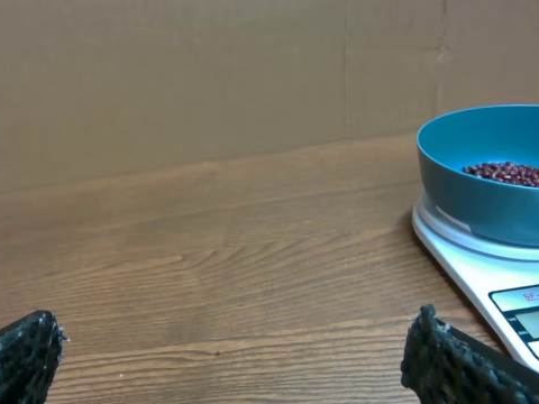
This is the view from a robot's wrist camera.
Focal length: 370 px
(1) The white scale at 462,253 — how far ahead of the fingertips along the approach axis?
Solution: 18.7 cm.
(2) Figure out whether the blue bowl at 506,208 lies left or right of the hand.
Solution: That's right.
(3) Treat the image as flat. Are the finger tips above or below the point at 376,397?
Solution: The finger tips appear above the point at 376,397 in the image.
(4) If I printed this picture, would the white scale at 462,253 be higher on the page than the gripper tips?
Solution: Yes.
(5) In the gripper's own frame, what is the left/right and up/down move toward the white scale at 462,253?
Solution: Move 18.9 cm right and 10.1 cm down.
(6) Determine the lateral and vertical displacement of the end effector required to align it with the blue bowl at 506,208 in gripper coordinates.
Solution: The gripper should go 19.1 cm right and 4.4 cm down.
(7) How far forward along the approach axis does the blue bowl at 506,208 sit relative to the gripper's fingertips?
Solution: Approx. 15.9 cm.
